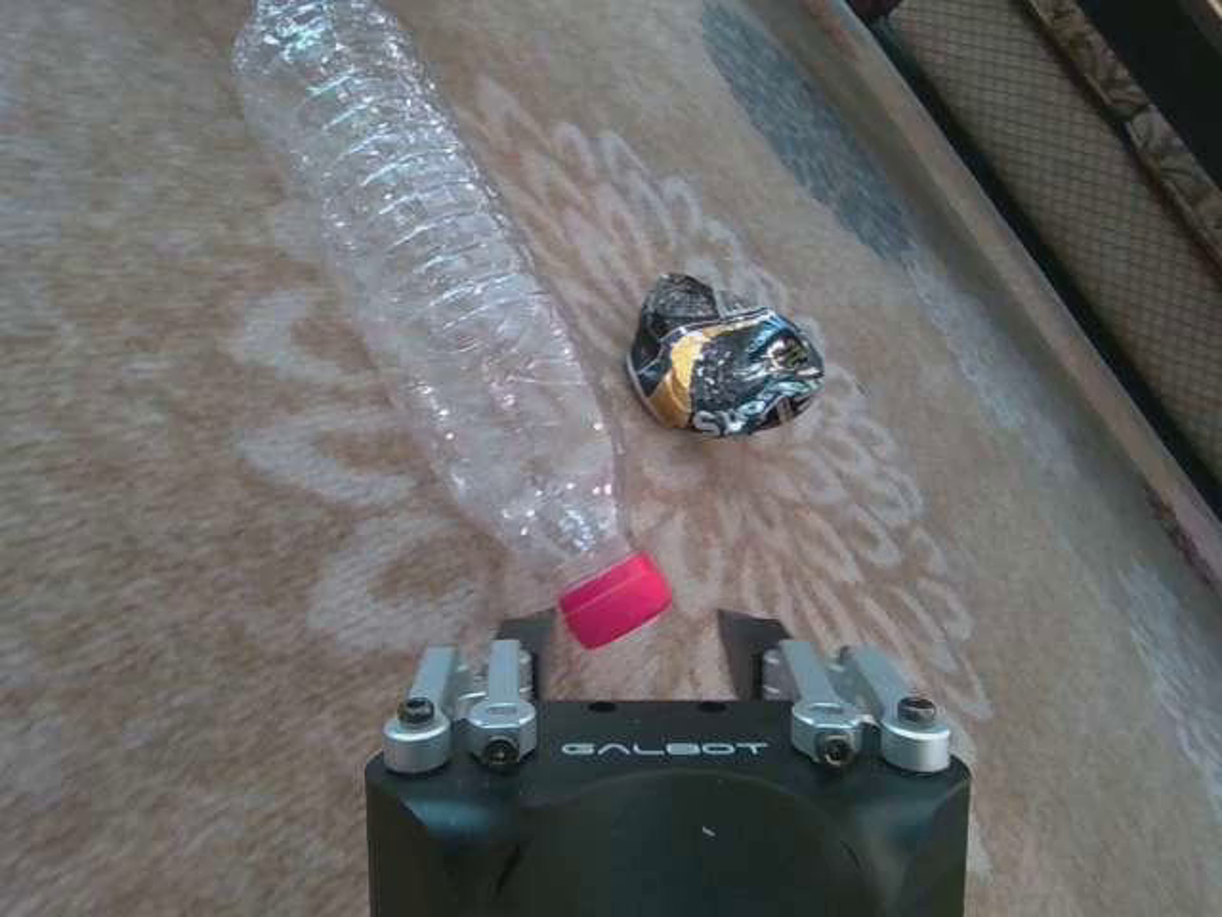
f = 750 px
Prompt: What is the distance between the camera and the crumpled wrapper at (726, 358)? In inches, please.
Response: 13.7 inches

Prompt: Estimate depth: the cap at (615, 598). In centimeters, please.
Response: 20.2 centimeters

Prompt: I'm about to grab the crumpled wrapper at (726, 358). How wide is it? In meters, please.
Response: 0.086 meters

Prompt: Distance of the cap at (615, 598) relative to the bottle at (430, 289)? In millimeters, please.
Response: 102 millimeters

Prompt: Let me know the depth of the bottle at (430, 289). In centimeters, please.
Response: 21.4 centimeters

